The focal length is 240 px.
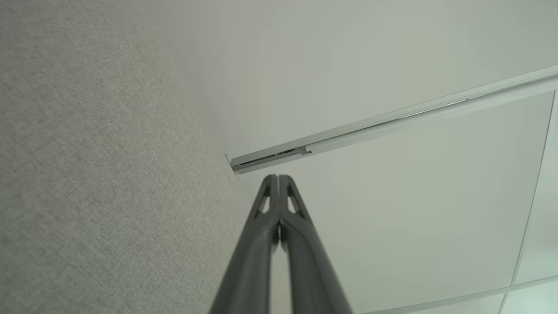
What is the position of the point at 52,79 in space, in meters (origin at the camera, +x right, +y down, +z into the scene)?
(-0.155, -0.053, 0.161)

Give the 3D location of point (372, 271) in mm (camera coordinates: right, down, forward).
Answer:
(425, 522, 1057)

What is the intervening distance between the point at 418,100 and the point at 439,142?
169mm

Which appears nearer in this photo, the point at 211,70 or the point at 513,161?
the point at 211,70

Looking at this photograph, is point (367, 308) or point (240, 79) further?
point (367, 308)

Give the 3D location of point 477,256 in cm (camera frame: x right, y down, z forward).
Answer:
(87.4, 43.8, 99.5)

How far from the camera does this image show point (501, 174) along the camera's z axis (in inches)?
31.44

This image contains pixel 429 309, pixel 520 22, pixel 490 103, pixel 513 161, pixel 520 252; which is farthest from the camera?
pixel 429 309

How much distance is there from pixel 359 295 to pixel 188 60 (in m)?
1.248

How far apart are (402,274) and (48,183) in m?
1.277

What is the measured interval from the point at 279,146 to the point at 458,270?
40.65 inches

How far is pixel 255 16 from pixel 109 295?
24.86 inches

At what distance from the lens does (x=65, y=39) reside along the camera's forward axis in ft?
0.595

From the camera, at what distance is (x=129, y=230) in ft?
0.593

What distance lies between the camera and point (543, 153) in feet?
2.447

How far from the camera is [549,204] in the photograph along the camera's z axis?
2.715 feet

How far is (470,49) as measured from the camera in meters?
0.623

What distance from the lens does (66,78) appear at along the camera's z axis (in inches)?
6.76

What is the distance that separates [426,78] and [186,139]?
668mm

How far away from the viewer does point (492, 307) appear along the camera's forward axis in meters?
1.131

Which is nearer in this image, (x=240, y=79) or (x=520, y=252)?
(x=240, y=79)

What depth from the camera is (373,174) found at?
81.7cm

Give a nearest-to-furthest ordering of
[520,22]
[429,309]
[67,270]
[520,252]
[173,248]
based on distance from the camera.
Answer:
[67,270] < [173,248] < [520,22] < [520,252] < [429,309]
